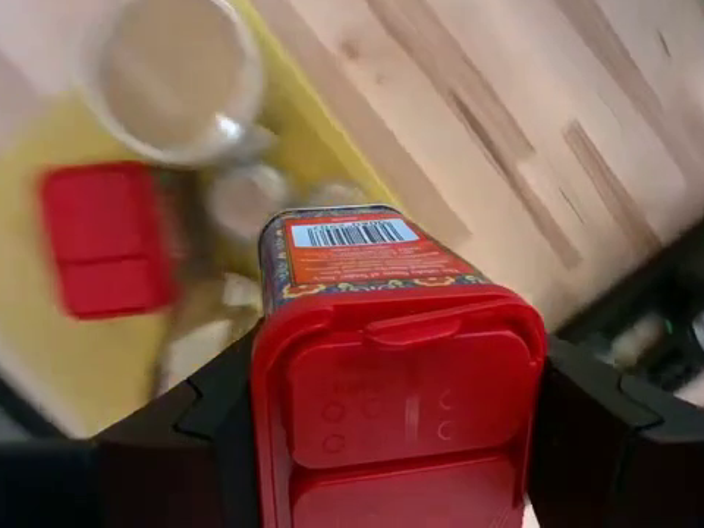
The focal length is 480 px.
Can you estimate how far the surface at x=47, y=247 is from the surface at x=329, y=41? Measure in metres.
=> approximately 0.172 m
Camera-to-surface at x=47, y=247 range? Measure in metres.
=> approximately 0.195 m
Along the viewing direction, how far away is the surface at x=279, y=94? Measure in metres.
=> approximately 0.262 m
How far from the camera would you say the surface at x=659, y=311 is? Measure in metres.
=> approximately 0.282 m
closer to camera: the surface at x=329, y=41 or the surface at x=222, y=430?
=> the surface at x=222, y=430
